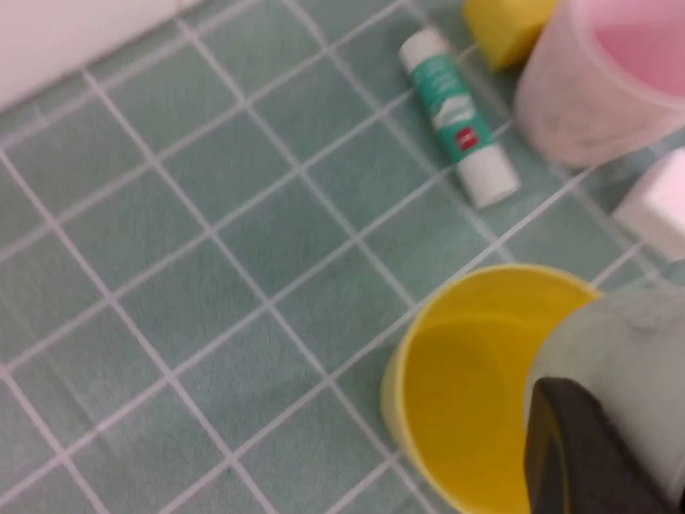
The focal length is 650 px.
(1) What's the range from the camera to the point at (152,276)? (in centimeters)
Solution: It's 29 centimeters away.
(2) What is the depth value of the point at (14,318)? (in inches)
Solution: About 11 inches.
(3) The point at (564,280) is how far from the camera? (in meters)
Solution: Somewhere near 0.22 meters.
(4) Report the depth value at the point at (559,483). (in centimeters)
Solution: 10 centimeters or so.
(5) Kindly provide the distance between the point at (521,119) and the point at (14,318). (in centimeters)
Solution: Straight line: 25 centimeters.
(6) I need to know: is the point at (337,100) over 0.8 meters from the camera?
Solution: no
